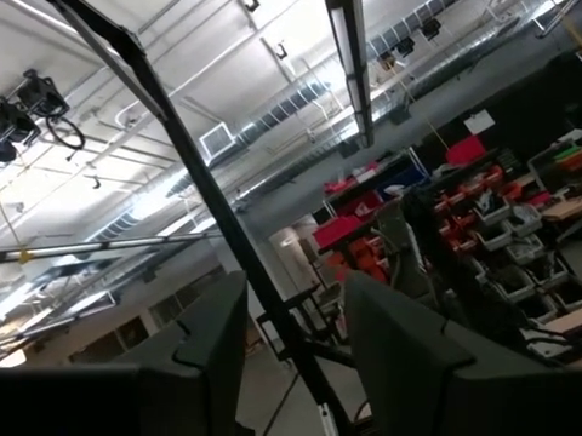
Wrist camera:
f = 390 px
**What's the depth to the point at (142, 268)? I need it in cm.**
Approx. 534.7 centimetres

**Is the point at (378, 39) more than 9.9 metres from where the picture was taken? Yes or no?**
No

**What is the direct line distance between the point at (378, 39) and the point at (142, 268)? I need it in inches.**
Approx. 161.5 inches

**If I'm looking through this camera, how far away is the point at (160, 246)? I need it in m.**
Approx. 5.186 metres

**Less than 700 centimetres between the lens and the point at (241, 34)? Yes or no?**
Yes

